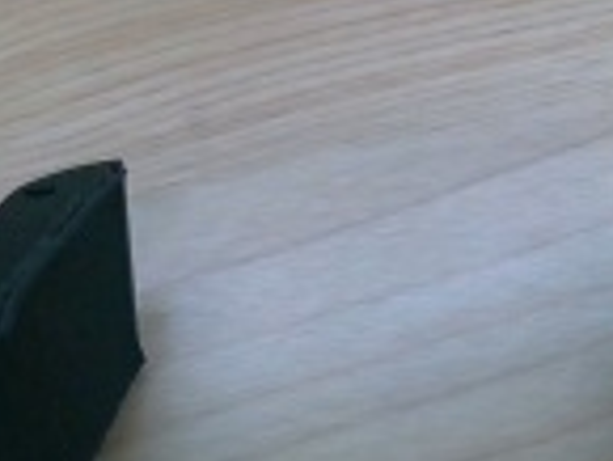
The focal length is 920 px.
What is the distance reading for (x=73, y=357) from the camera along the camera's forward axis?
7.9 cm

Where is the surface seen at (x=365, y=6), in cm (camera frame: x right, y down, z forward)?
(0.9, -3.3, 13.3)

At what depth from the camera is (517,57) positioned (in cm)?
13.0

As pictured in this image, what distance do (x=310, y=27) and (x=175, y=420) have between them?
0.06 meters

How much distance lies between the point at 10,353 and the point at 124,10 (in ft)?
0.25

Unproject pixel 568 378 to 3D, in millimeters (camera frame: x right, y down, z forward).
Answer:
(31, 17, 109)

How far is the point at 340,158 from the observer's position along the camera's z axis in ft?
0.40

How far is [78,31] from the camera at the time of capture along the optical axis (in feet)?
0.42

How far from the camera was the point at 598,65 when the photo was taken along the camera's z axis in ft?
0.42

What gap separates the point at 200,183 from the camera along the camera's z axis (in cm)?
11.9

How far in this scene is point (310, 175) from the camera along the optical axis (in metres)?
0.12

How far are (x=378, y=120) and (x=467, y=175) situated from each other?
0.047 ft

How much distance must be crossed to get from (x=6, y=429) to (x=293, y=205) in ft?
0.19

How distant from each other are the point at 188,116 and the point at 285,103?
1.3 cm

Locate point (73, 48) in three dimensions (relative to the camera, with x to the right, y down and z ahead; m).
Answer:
(-0.032, -0.025, 0.128)

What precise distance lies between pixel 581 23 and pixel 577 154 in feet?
0.08

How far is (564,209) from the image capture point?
119 mm

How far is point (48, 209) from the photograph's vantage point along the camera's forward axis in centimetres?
8.2
